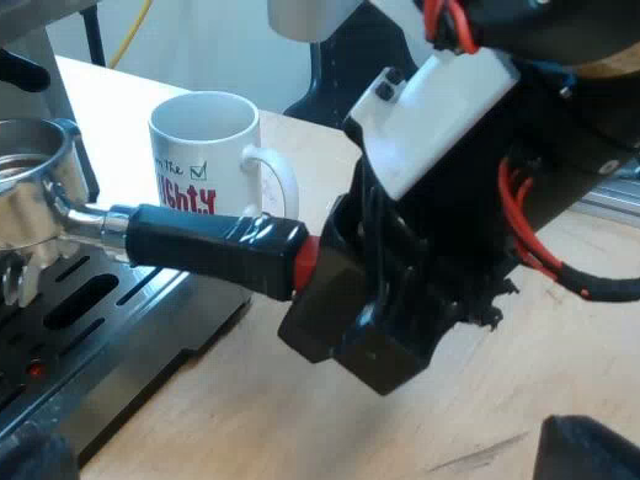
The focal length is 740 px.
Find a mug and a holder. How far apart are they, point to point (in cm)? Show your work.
Mug: pixel (204, 154), depth ~ 52.0 cm
Holder: pixel (148, 236), depth ~ 32.1 cm
Offset in the image plane ~ 7.8 cm
Depth offset = 52.0 - 32.1 = 19.9 cm
Total distance = sqrt(offset in the image plane**2 + depth offset**2) = sqrt(7.8**2 + 19.9**2) = 21.4 cm
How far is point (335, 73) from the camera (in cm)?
112.1
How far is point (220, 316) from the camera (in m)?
0.49
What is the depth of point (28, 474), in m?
0.10
